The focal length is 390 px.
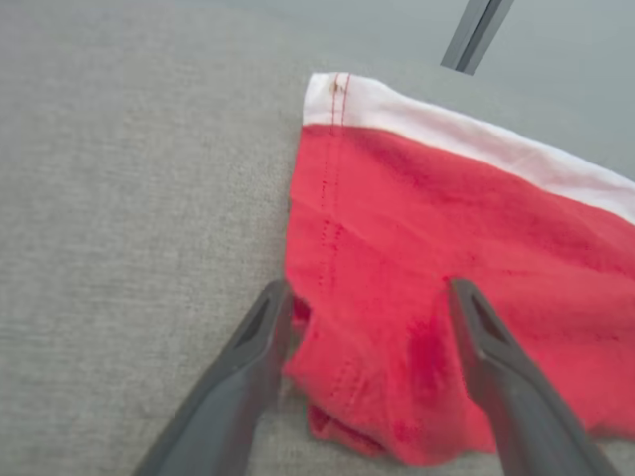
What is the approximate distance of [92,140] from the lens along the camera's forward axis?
164 mm

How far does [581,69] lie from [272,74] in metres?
0.636

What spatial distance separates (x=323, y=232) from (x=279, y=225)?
0.019 metres

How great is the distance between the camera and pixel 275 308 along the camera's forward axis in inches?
3.77

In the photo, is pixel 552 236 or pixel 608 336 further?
pixel 552 236

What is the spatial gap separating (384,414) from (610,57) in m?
0.761

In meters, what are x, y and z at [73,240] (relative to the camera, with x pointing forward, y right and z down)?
(0.134, -0.075, 0.001)

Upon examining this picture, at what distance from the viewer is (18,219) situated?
0.136 metres

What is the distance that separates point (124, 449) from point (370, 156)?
13.4cm

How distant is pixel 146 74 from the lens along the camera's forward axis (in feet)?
0.660

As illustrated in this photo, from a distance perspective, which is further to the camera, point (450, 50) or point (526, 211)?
point (450, 50)

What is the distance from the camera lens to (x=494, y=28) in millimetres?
578

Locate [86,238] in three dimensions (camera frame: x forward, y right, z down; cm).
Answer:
(13.5, -7.2, 0.0)

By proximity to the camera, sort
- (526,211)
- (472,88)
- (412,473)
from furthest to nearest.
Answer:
(472,88) > (526,211) > (412,473)

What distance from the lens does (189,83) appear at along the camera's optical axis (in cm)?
20.4

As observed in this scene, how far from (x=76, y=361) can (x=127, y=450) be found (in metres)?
0.028

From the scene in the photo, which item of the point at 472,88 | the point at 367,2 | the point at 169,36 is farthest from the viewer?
the point at 367,2

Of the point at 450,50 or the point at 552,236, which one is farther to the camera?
the point at 450,50

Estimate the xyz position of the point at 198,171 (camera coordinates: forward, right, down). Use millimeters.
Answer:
(163, -45, -26)

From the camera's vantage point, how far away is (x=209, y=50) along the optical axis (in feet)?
0.765

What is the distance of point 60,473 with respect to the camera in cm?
9.6

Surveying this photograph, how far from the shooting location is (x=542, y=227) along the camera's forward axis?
155 millimetres

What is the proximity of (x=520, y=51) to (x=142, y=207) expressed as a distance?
0.664m
